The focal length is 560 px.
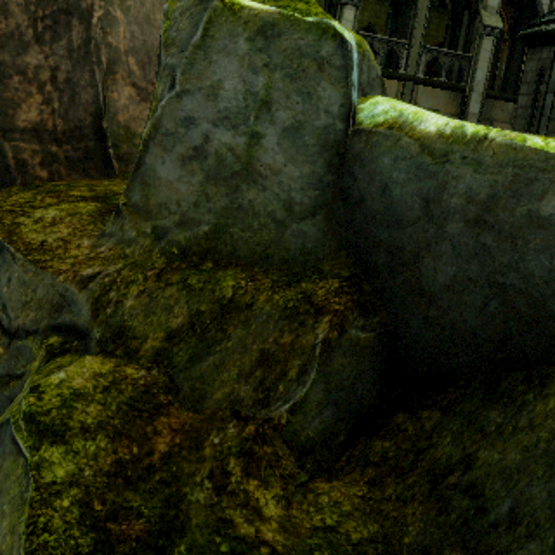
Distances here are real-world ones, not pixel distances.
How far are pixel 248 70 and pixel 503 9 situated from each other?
27.0m

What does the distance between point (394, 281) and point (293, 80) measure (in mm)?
964

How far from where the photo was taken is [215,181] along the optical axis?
235cm

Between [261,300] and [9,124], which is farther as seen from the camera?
[9,124]

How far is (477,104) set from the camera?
71.3 ft

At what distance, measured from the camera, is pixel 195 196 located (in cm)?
237

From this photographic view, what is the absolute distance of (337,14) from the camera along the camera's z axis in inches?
810

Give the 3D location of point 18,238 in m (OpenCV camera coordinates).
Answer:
(-1.11, -0.20, 2.65)

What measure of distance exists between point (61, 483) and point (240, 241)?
3.35ft

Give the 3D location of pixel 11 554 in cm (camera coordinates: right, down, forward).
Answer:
(-64, 66, 164)

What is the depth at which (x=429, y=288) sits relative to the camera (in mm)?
2091

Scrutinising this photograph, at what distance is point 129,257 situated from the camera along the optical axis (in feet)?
7.85

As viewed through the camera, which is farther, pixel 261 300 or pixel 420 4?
pixel 420 4

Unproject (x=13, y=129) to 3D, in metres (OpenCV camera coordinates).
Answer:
(-1.68, -0.99, 3.80)

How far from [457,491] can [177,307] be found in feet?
3.80

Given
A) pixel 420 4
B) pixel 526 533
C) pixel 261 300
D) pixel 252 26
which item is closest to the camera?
pixel 526 533

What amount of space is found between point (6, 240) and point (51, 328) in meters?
0.57

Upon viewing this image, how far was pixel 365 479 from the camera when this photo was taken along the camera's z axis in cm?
202

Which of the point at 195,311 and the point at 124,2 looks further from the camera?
the point at 124,2

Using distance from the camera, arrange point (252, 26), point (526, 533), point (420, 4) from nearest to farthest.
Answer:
point (526, 533) < point (252, 26) < point (420, 4)

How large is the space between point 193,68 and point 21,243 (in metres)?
1.06

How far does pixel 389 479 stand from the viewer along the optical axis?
198cm

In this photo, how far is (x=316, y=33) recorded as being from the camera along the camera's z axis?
2314 mm
